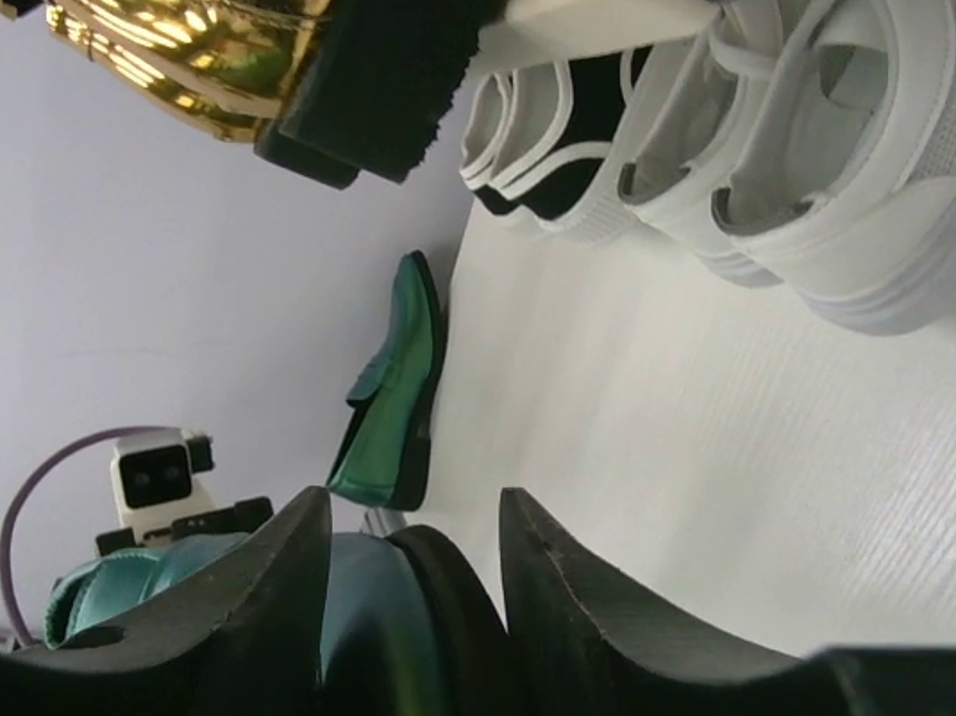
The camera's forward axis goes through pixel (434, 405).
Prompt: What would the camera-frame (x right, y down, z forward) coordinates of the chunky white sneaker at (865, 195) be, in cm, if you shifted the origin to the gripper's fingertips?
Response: (14.0, -8.7, 7.0)

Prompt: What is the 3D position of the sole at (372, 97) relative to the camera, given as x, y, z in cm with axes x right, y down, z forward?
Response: (-1.4, -7.0, 15.8)

